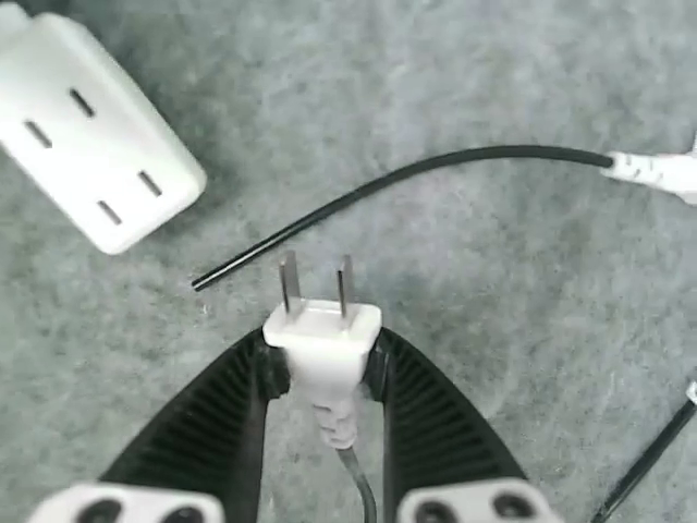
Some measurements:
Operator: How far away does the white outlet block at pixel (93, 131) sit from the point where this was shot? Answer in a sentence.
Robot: I'd estimate 4.4 inches.
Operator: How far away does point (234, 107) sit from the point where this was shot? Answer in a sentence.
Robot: I'd estimate 5.3 inches.
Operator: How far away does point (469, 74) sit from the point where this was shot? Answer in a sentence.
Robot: I'd estimate 5.6 inches.
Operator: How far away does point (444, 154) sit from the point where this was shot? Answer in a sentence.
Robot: I'd estimate 5.8 inches.
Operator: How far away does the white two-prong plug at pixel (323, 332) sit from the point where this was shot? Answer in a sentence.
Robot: I'd estimate 4.6 inches.
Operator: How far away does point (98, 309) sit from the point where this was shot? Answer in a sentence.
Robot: I'd estimate 5.7 inches.
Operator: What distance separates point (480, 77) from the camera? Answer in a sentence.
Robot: Point (480, 77) sits about 5.6 inches away.
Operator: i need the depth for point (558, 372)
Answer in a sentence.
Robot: That's 7.1 inches.
